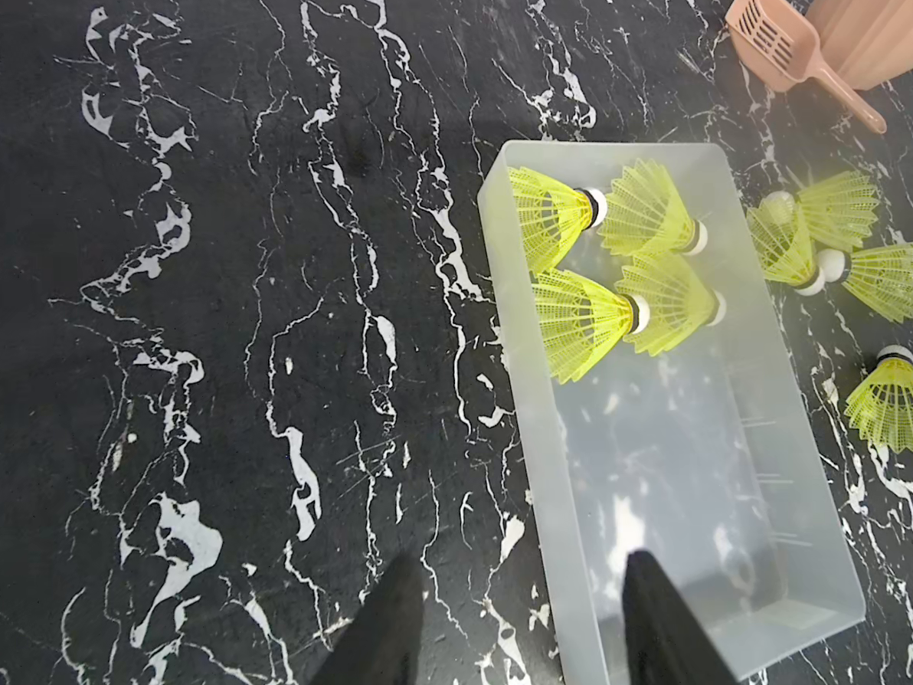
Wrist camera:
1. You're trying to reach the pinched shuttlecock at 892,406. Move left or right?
Going by the photo, right.
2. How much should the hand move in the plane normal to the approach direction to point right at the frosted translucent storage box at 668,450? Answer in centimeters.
It's 9.4 centimeters to the right and 15.6 centimeters down.
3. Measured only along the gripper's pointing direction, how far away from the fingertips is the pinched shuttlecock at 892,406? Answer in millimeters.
I'd say 263 millimeters.
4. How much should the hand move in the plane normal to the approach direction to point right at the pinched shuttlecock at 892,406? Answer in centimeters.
Aligning the claw with the pinched shuttlecock at 892,406 in the gripper frame takes 29.2 centimeters to the right and 17.5 centimeters down.
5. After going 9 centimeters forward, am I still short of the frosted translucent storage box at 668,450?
Yes
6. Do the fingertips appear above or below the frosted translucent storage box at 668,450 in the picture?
The fingertips appear below the frosted translucent storage box at 668,450 in the picture.
